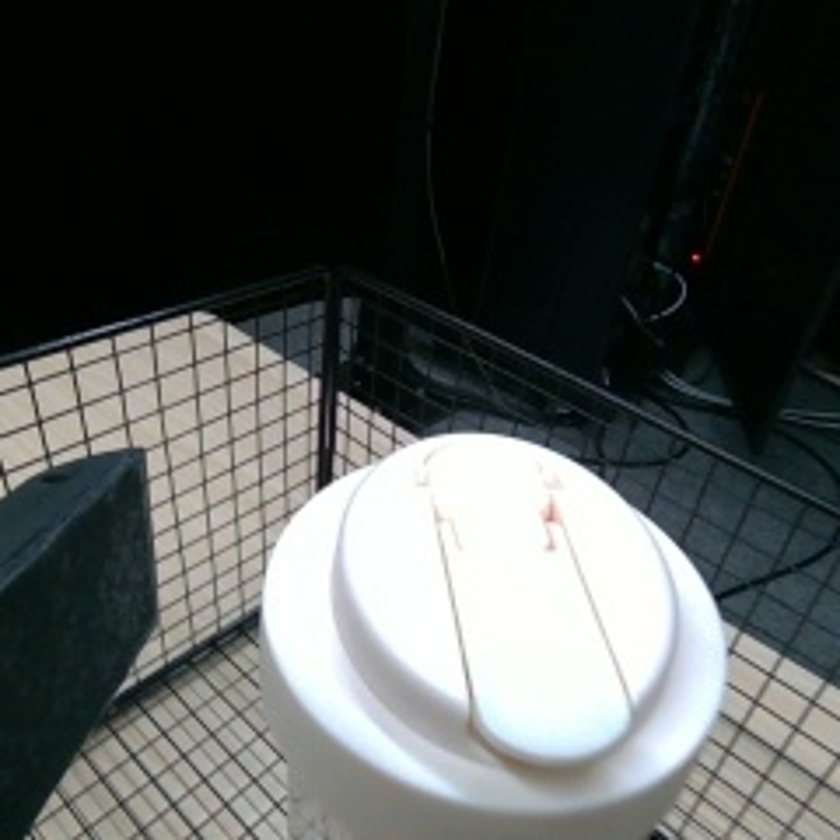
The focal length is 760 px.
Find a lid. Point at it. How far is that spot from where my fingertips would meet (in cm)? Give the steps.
Where the fingertips would meet: pixel (493, 464), depth ≈ 11.2 cm
Lid: pixel (502, 589), depth ≈ 13.0 cm
Forward = object depth - fingertip depth = 13.0 - 11.2 = 1.8 cm
Right of the fingertips ≈ 0.3 cm
Down from the fingertips ≈ 2.3 cm
Straight-line distance = √(forward² + right² + down²) = √(1.8² + 0.3² + 2.3²) = 2.9 cm
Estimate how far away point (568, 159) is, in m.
1.47
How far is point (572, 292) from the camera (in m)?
1.60
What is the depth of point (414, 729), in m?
0.12
